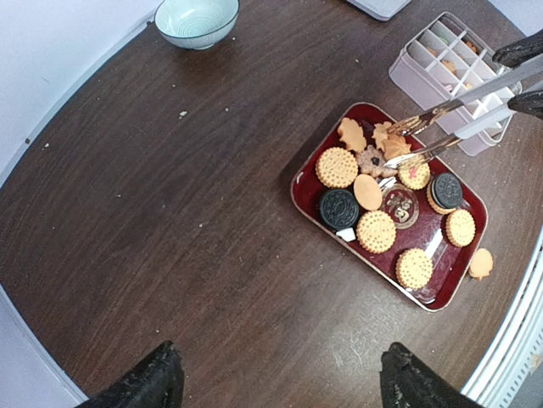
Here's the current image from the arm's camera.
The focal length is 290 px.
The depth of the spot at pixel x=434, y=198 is 0.306 m.
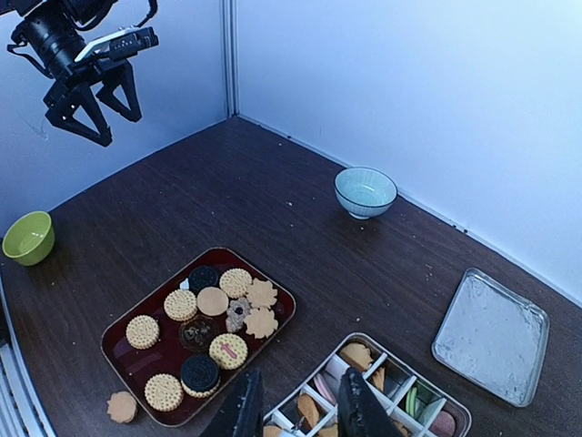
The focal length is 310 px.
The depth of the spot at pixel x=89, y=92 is 0.261 m.
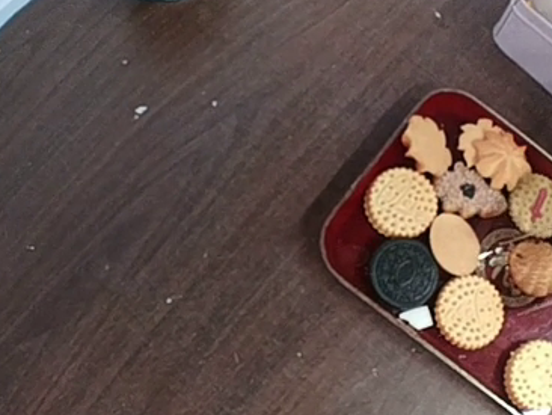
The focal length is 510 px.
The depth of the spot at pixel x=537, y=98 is 0.367 m.
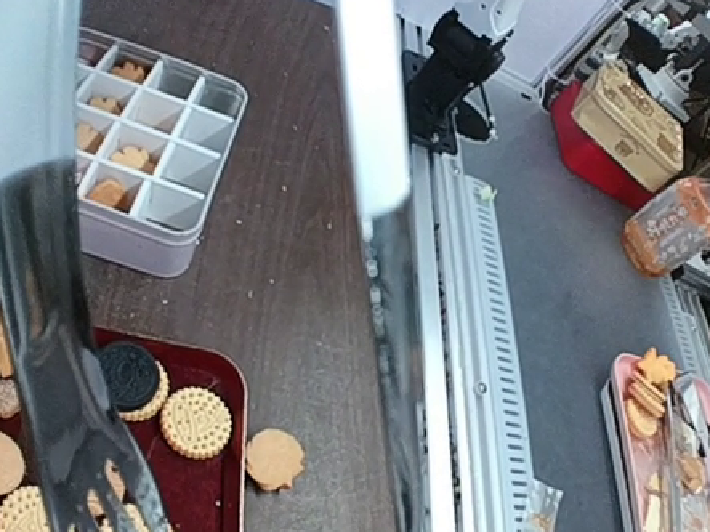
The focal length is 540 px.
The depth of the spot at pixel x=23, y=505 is 0.255 m.
